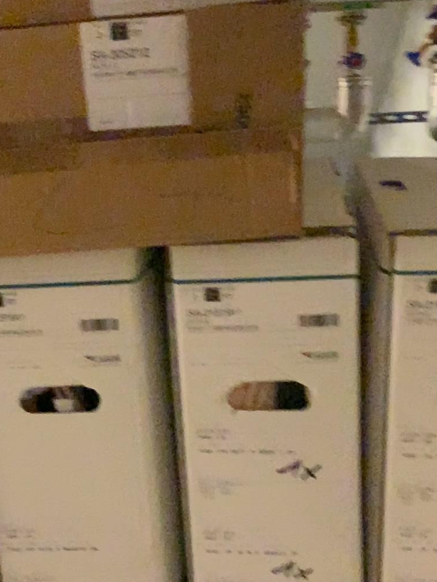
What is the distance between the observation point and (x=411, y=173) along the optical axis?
46.5 inches

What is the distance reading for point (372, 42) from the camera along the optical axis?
10.8ft

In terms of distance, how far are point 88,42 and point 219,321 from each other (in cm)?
32

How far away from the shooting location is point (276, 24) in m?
0.86

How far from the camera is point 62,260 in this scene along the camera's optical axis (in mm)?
967

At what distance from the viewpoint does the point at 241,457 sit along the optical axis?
1.04 meters

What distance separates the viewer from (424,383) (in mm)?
1007

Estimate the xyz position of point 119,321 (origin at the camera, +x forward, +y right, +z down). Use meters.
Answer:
(1.00, -0.11, 0.03)

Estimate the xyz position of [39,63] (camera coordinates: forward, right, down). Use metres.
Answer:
(0.88, -0.17, -0.21)

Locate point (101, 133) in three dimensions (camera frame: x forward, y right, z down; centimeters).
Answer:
(89, -11, -15)

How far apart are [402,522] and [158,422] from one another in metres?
0.30

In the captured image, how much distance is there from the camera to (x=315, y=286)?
980 millimetres

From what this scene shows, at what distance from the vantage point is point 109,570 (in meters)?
1.09

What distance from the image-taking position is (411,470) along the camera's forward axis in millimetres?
1029
